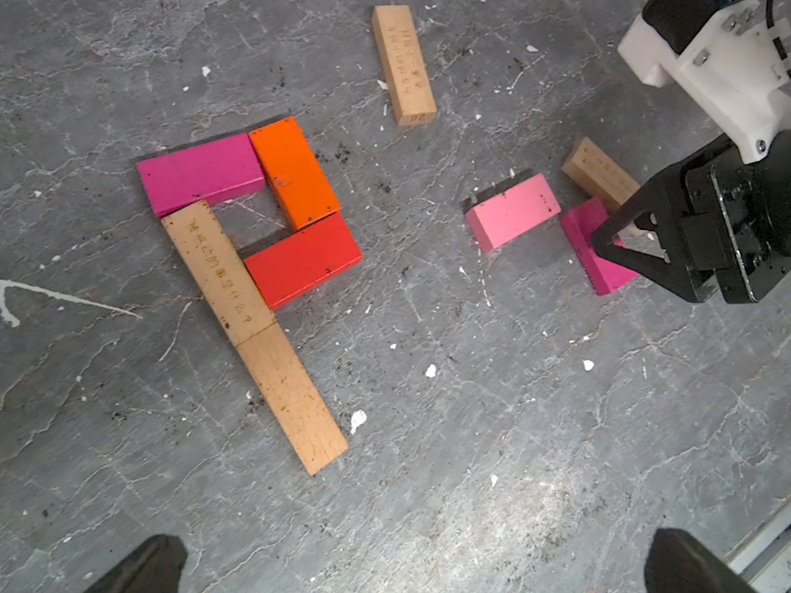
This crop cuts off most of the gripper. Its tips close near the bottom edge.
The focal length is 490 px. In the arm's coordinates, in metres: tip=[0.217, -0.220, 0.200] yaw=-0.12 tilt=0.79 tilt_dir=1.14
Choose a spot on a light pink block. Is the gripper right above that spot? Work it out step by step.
Light pink block: at (510, 213)
Spot straight below the gripper: (320, 487)
Offset right in the image ≈ 0.113 m
Offset up in the image ≈ 0.156 m
Image right, in the arm's axes = (cos(yaw), sin(yaw)) = (cos(-0.12), sin(-0.12)) = (0.993, -0.120)
Image up, in the arm's axes = (-sin(yaw), cos(yaw)) = (0.120, 0.993)
Move = offset right × image right + offset up × image up = 0.113 × (0.993, -0.120) + 0.156 × (0.120, 0.993) = (0.131, 0.141) m
New position = tip + move = (0.217, -0.220) + (0.131, 0.141) = (0.348, -0.079) m
Length of the move = √(0.131² + 0.141²) = 0.192 m
Lined up (within 0.02 m)? 0.192 ≥ 0.02, so no
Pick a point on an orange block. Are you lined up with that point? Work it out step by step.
Orange block: at (295, 174)
Spot straight below the gripper: (320, 487)
Offset right in the image ≈ -0.024 m
Offset up in the image ≈ 0.162 m
Image right, in the arm's axes = (cos(yaw), sin(yaw)) = (cos(-0.12), sin(-0.12)) = (0.993, -0.120)
Image up, in the arm's axes = (-sin(yaw), cos(yaw)) = (0.120, 0.993)
Move = offset right × image right + offset up × image up = -0.024 × (0.993, -0.120) + 0.162 × (0.120, 0.993) = (-0.004, 0.164) m
New position = tip + move = (0.217, -0.220) + (-0.004, 0.164) = (0.213, -0.056) m
Length of the move = √((-0.004)² + 0.164²) = 0.164 m
Lined up (within 0.02 m)? 0.164 ≥ 0.02, so no
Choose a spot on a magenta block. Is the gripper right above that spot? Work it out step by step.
Magenta block: at (583, 220)
Spot straight below the gripper: (320, 487)
Offset right in the image ≈ 0.169 m
Offset up in the image ≈ 0.158 m
Image right, in the arm's axes = (cos(yaw), sin(yaw)) = (cos(-0.12), sin(-0.12)) = (0.993, -0.120)
Image up, in the arm's axes = (-sin(yaw), cos(yaw)) = (0.120, 0.993)
Move = offset right × image right + offset up × image up = 0.169 × (0.993, -0.120) + 0.158 × (0.120, 0.993) = (0.187, 0.137) m
New position = tip + move = (0.217, -0.220) + (0.187, 0.137) = (0.404, -0.083) m
Length of the move = √(0.187² + 0.137²) = 0.232 m
Lined up (within 0.02 m)? 0.232 ≥ 0.02, so no
